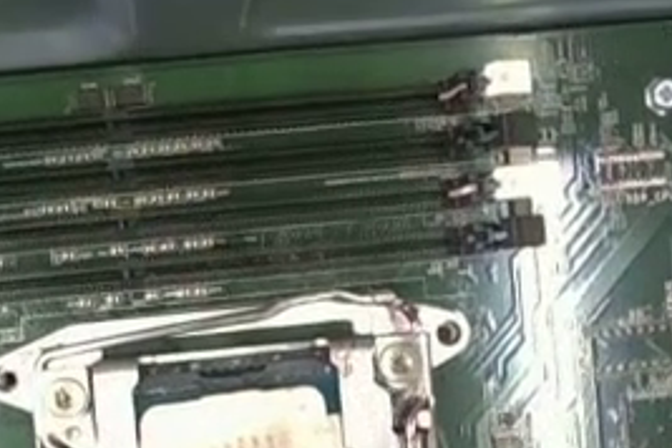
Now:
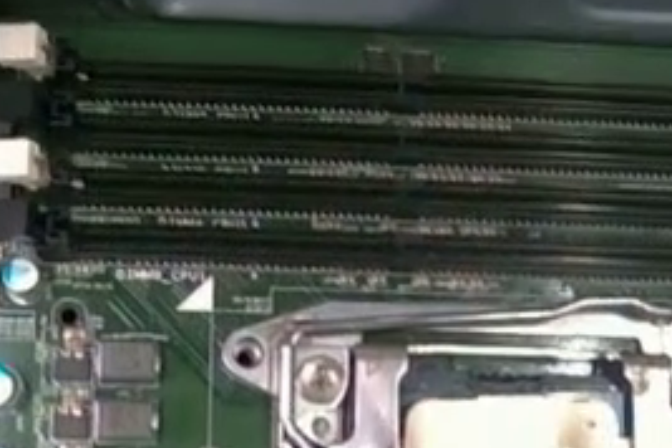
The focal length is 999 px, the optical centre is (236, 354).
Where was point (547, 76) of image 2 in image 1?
[248, 91]
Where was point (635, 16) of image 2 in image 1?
[317, 29]
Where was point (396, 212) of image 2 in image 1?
[123, 237]
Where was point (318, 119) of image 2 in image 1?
[42, 162]
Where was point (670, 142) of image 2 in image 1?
[364, 139]
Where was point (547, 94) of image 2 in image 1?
[247, 110]
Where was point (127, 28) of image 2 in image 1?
out of view
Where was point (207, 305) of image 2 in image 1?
out of view
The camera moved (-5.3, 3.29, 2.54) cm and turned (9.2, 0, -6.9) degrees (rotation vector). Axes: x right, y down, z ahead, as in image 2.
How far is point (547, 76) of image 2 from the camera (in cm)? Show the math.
In image 1: (248, 91)
Lens distortion: small
Without the rotation = (248, 91) rotated by (-9.2, 0, 6.9) degrees = (269, 260)
Shift in x = 269 - 547 = -278 px
Pixels from centre = 269 - 236 = 33 px
Depth = (focal length · move right - pixels from centre · move ahead) / shift = (999 · (-5.3) - 33 · 2.54) / (-278) = (-5294.7 - 83.82) / (-278) = -5378.52 / (-278) = 19.3 cm
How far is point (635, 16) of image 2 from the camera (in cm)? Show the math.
In image 1: (317, 29)
Lens distortion: small
Without the rotation = (317, 29) rotated by (-9.2, 0, 6.9) degrees = (342, 210)
Shift in x = 342 - 635 = -293 px
Pixels from centre = 342 - 236 = 106 px
Depth = (focal length · move right - pixels from centre · move ahead) / shift = (999 · (-5.3) - 106 · 2.54) / (-293) = (-5294.7 - 269.24) / (-293) = -5563.94 / (-293) = 19.0 cm
